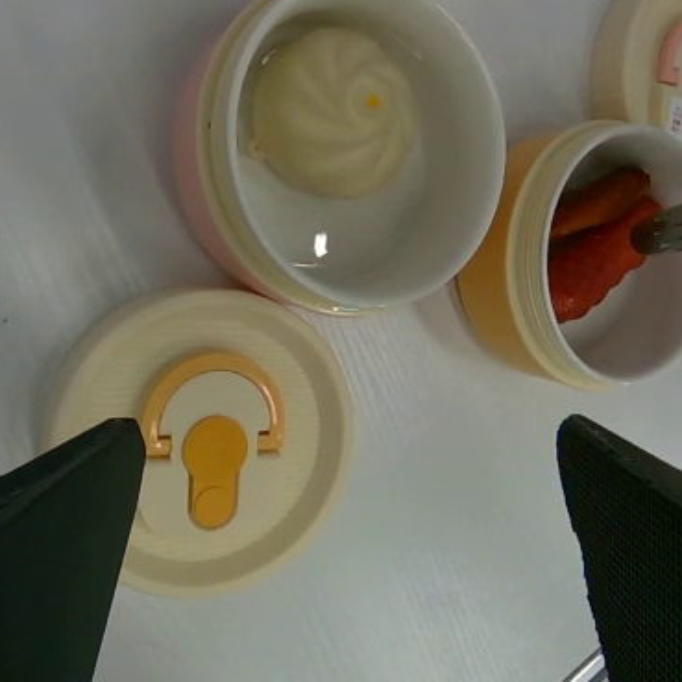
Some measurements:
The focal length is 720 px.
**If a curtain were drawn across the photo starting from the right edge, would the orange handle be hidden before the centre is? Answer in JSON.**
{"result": "no"}

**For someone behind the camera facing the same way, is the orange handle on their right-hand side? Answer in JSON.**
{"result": "no"}

